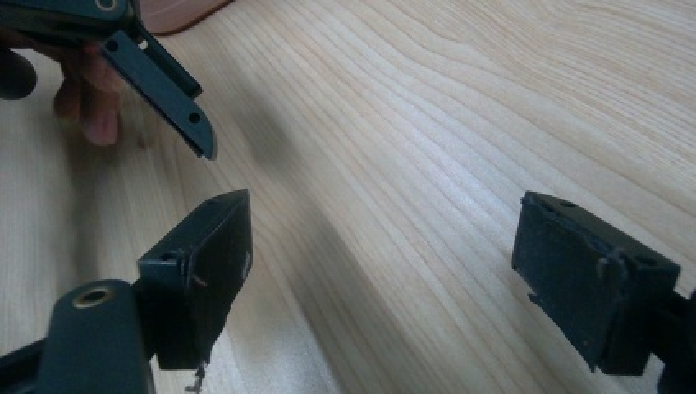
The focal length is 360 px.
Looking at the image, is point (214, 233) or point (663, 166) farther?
point (663, 166)

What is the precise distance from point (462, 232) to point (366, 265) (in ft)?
0.108

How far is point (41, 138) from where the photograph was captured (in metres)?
0.199

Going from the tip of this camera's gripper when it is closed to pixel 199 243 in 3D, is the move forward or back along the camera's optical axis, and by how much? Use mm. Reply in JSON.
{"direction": "back", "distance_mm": 52}

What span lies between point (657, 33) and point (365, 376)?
0.164 metres

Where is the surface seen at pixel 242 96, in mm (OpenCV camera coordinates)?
(-52, -50, 176)

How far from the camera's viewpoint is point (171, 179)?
0.160 metres

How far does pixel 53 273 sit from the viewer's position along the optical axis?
15.0cm

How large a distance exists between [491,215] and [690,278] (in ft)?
0.170

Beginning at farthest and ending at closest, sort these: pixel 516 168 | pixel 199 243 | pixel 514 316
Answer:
1. pixel 516 168
2. pixel 514 316
3. pixel 199 243

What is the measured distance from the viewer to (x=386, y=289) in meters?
0.113

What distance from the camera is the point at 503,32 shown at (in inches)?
6.09

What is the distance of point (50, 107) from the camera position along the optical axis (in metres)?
0.211

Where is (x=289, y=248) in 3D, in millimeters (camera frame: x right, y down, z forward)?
(-21, 19, 129)

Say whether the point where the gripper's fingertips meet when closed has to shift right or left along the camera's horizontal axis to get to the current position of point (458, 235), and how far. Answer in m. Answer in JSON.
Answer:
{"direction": "right", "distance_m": 0.027}

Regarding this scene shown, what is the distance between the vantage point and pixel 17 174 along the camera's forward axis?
18.9 centimetres

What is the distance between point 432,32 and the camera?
165 millimetres

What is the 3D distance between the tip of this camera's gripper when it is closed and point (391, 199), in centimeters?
1.8

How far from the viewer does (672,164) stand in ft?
0.361

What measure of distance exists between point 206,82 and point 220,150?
0.051 meters

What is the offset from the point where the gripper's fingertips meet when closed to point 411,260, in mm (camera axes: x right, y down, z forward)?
(12, 14, 3)

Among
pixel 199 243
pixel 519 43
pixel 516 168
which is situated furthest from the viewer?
pixel 519 43

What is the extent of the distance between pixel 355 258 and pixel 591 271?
0.227ft

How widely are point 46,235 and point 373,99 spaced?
161 mm

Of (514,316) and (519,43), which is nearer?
(514,316)

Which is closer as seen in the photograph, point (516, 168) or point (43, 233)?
point (516, 168)

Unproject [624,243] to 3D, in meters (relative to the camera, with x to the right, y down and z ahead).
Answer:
(0.051, 0.009, 0.065)
